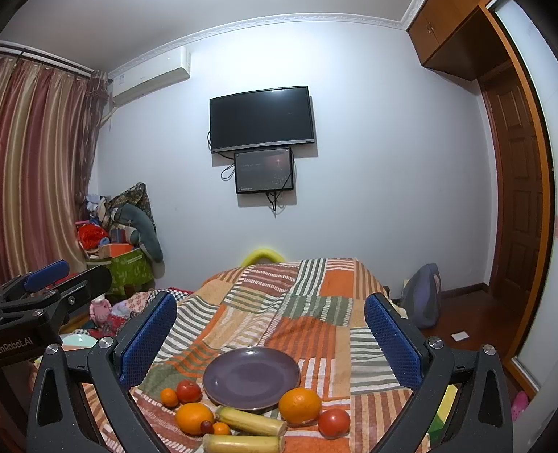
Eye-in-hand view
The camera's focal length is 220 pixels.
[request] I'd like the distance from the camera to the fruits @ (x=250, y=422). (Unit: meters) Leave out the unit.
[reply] 0.24
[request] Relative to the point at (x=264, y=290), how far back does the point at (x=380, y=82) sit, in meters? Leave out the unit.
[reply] 0.59
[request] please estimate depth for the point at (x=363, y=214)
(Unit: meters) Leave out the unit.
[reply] 1.49
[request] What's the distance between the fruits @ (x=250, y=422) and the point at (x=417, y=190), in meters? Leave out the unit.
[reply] 1.69
